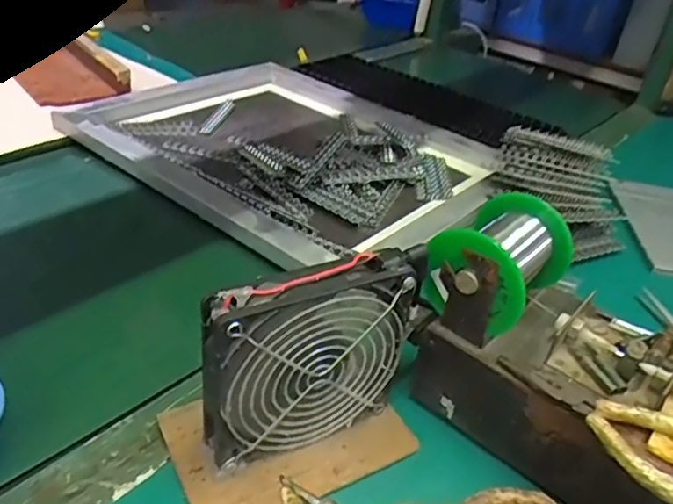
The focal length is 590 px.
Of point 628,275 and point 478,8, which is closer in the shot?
point 628,275

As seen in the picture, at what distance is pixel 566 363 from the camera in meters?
0.364

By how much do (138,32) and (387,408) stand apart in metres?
0.998

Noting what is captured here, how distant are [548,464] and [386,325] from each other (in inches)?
5.13

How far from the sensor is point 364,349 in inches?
13.75

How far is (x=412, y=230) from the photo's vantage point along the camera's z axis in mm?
578

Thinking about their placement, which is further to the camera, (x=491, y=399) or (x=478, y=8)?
(x=478, y=8)

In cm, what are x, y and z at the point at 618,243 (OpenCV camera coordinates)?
(29.3, -0.9, 61.6)

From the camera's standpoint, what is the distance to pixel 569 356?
0.369m

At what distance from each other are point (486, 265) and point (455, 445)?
0.454 feet

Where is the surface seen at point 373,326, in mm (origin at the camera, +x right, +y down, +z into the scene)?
(21, 43, 341)

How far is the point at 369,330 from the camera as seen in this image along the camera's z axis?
0.340 metres

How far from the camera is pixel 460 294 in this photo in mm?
362

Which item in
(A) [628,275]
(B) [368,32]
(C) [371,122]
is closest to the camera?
(A) [628,275]

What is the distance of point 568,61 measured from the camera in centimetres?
147.7

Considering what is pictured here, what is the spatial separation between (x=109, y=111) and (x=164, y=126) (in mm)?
74

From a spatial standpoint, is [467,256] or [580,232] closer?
[467,256]

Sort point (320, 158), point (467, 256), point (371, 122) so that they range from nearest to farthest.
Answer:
point (467, 256) → point (320, 158) → point (371, 122)

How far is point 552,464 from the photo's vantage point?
35.5 centimetres

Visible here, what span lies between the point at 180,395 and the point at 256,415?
0.085m

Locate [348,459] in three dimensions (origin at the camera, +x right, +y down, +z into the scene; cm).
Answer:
(0.7, 13.0, 37.1)

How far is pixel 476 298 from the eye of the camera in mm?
356

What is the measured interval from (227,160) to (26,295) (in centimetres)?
26.6
